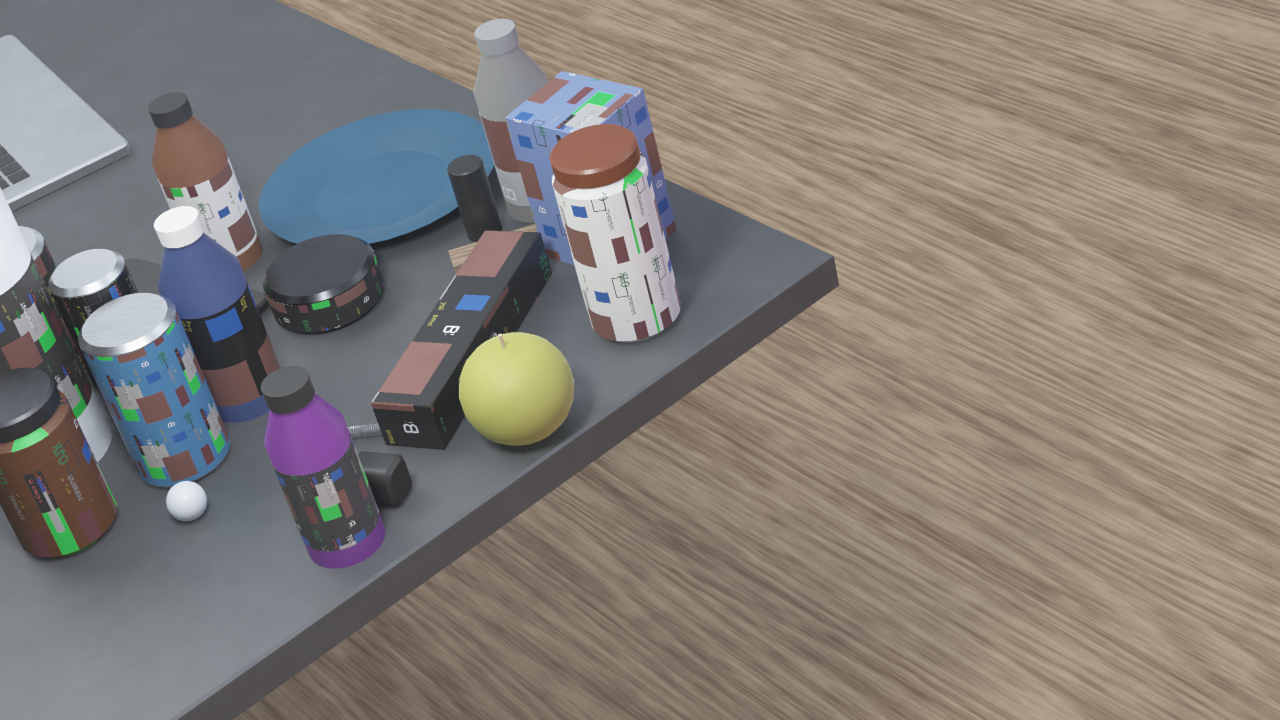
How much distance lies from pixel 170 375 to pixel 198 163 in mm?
247

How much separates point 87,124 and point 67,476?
22.70 inches

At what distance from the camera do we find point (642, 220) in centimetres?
142.5

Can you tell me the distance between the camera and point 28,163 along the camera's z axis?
6.051ft

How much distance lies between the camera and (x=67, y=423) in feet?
4.536

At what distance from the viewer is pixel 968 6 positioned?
3.081m

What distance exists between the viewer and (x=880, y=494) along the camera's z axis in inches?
90.55

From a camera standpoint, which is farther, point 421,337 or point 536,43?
point 536,43

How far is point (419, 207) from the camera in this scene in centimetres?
167.1

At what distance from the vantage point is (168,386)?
4.623ft

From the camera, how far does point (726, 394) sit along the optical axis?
8.171 ft

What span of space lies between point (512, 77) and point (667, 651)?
80.5 cm

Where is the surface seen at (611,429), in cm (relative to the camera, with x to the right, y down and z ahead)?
(-1.9, 4.6, 143.3)

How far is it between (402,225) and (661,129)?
4.529 ft

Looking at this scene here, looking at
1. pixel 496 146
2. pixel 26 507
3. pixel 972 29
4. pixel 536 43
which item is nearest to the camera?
pixel 26 507

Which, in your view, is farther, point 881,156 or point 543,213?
point 881,156

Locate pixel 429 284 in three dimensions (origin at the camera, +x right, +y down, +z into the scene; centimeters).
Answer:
(-15.6, -5.6, 159.0)

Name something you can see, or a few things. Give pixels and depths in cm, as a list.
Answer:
- jar (614, 232): 141.9 cm
